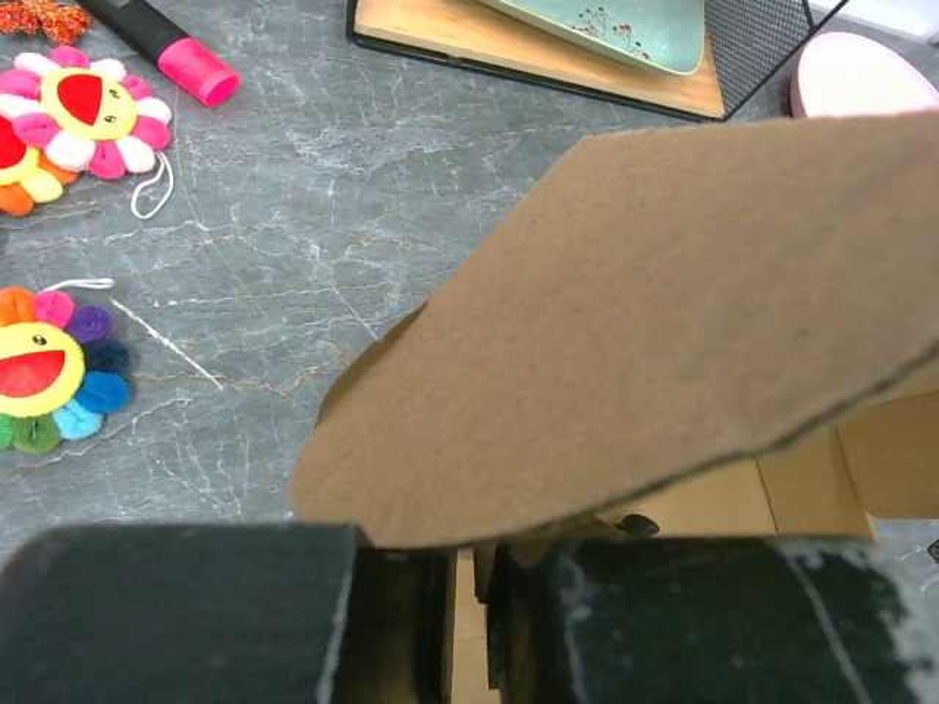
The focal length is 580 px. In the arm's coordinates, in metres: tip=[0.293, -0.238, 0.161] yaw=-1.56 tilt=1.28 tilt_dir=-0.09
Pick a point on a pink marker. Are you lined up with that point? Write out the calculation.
Pink marker: pixel (151, 35)
Where the gripper would land, going straight down: (371, 500)
Offset right in the picture ≈ -0.139 m
Offset up in the picture ≈ 0.236 m
Picture right, in the arm's axes = (cos(yaw), sin(yaw)) = (cos(-1.56), sin(-1.56)) = (0.011, -1.000)
Picture up, in the arm's axes = (-sin(yaw), cos(yaw)) = (1.000, 0.011)
Move = offset right × picture right + offset up × picture up = -0.139 × (0.011, -1.000) + 0.236 × (1.000, 0.011) = (0.234, 0.142) m
Goal = tip + move = (0.293, -0.238) + (0.234, 0.142) = (0.527, -0.096) m
Distance to move = √(0.234² + 0.142²) = 0.274 m
Lined up (within 0.02 m)? 0.274 ≥ 0.02, so no
